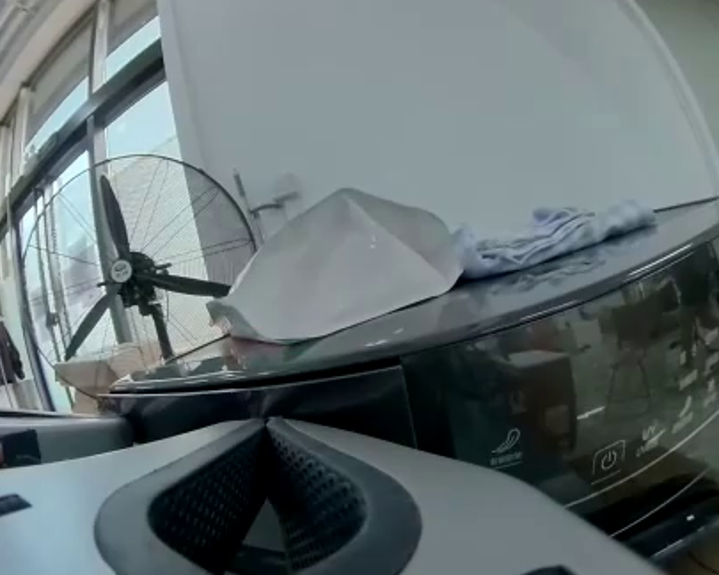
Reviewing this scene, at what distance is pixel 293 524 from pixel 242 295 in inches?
4.20

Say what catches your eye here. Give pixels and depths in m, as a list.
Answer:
- detergent drawer [332, 394]: 0.101 m

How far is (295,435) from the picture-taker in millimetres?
87

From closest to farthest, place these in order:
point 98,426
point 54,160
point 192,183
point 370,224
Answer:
point 98,426, point 370,224, point 192,183, point 54,160

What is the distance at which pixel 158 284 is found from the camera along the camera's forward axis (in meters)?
0.597

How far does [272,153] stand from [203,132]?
317 millimetres

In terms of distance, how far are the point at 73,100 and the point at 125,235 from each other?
2120mm

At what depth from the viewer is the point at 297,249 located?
15.1 centimetres

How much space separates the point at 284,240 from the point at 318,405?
0.092 meters

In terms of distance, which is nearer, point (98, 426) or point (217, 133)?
point (98, 426)

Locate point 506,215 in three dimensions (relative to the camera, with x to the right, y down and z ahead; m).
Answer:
(0.449, -0.209, 0.799)

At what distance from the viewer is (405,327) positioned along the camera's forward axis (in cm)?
12.5

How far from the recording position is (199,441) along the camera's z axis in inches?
2.81

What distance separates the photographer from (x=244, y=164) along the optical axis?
81.4 cm

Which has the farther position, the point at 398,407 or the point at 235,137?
the point at 235,137

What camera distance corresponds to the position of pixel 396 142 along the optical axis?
2.620ft

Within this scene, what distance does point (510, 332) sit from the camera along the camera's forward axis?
3.82 inches

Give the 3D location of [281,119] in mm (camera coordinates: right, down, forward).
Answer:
(-235, -576, 801)
